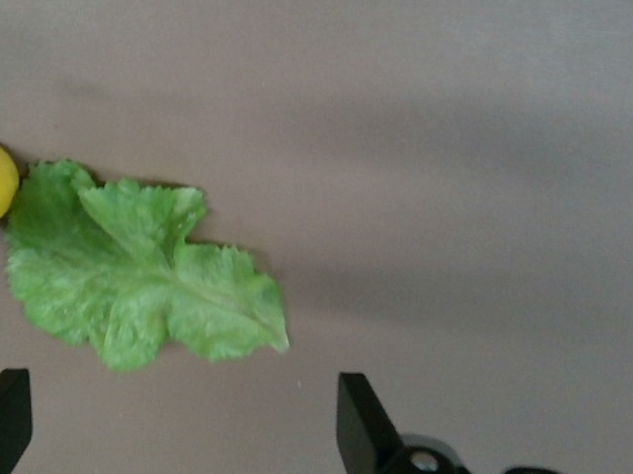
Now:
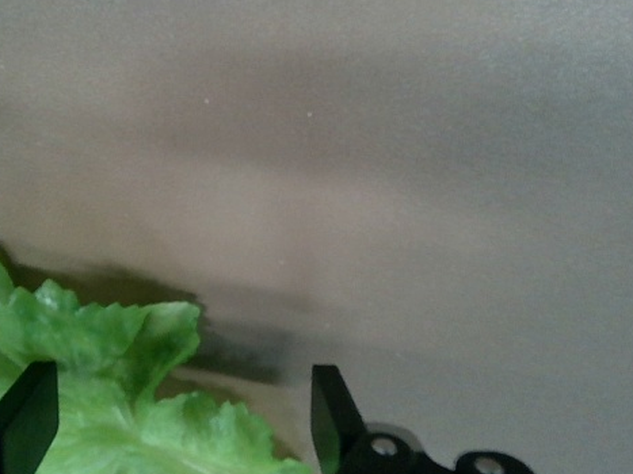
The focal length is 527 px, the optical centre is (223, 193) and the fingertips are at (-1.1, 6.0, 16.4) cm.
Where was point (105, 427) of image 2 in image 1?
[155, 276]
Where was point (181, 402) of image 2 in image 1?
[199, 248]
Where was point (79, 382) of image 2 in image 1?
[140, 241]
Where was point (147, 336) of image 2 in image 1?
[175, 213]
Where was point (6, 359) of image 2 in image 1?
[98, 230]
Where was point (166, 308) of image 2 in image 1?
[184, 192]
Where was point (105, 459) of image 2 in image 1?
[158, 291]
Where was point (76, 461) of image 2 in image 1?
[142, 292]
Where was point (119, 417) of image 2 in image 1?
[163, 271]
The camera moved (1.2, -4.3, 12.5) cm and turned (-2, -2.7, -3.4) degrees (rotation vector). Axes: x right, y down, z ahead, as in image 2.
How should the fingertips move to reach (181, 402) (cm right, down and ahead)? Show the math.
Match in image 1: (199, 248)
Lens distortion: small
Without the rotation = (199, 248) rotated by (2, 2.7, 3.4) degrees = (221, 229)
Parallax in y = 229 - 402 = -173 px
Pixels from centre = 229 - 193 = 36 px
Depth = (focal length * move down - pixels from centre * move ahead) / parallax = (527 * (-4.3) - 36 * 12.5) / (-173) = (-2266.1 - 450) / (-173) = -2716.1 / (-173) = 15.7 cm
Right of the camera = (x - centre x) * depth / focal length = (181 - 223) * 15.7 / 527 = -1.3 cm
Down from the camera = (y - centre y) * depth / focal length = (402 - 193) * 15.7 / 527 = 6.2 cm
From the fingertips = (right, down, depth) - fingertips = (-1.3, 6.2, 15.7) - (-1.1, 6.0, 16.4) = (-0.2, 0.2, -0.7) cm
Between the fingers? yes
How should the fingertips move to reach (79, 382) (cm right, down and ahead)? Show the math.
Match in image 1: (140, 241)
Lens distortion: small
Without the rotation = (140, 241) rotated by (2, 2.7, 3.4) degrees = (163, 218)
Parallax in y = 218 - 382 = -164 px
Pixels from centre = 218 - 193 = 25 px
Depth = (focal length * move down - pixels from centre * move ahead) / parallax = (527 * (-4.3) - 25 * 12.5) / (-164) = (-2266.1 - 312.5) / (-164) = -2578.6 / (-164) = 15.7 cm
Right of the camera = (x - centre x) * depth / focal length = (79 - 223) * 15.7 / 527 = -4.3 cm
Down from the camera = (y - centre y) * depth / focal length = (382 - 193) * 15.7 / 527 = 5.6 cm
From the fingertips = (right, down, depth) - fingertips = (-4.3, 5.6, 15.7) - (-1.1, 6.0, 16.4) = (-3.2, -0.4, -0.7) cm
Between the fingers? maybe
